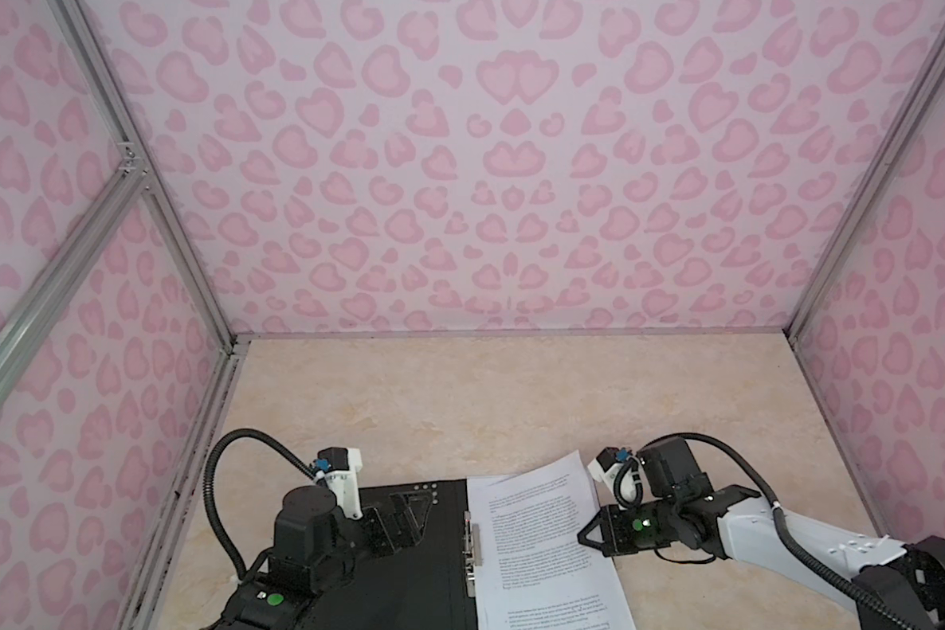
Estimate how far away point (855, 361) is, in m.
1.101
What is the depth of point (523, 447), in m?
1.052
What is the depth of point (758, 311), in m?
1.239
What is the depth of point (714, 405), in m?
1.125
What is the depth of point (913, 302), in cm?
95.3
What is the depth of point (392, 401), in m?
1.133
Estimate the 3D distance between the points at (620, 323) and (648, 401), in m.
0.210
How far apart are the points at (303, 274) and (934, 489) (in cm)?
113.1
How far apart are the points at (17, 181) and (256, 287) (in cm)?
46.6
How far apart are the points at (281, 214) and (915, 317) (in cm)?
106.9
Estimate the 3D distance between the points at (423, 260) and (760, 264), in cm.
64.6
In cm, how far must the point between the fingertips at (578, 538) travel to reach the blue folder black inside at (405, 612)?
27.8
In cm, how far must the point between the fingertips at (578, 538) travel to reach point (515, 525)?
11.3
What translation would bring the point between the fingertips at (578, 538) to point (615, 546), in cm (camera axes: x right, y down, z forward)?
3.0, -1.6, -10.8
